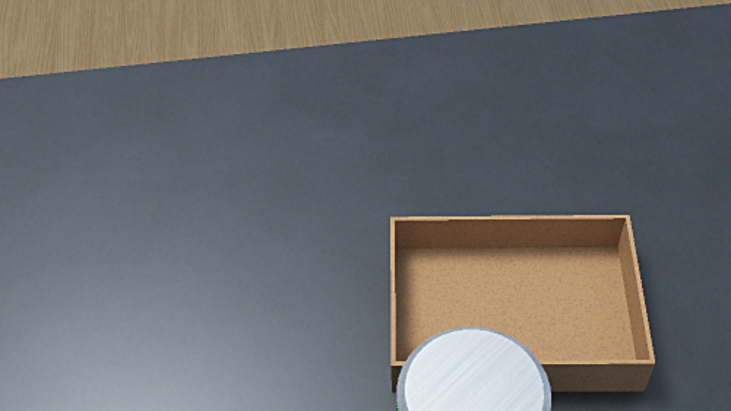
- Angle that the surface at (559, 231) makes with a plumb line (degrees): 0
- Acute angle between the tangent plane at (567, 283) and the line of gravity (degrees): 90
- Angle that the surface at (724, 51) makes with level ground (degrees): 0
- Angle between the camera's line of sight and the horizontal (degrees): 53
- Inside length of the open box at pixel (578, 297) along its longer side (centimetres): 14.4
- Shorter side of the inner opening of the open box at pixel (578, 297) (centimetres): 9.9
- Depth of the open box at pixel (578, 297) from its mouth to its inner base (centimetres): 3.1
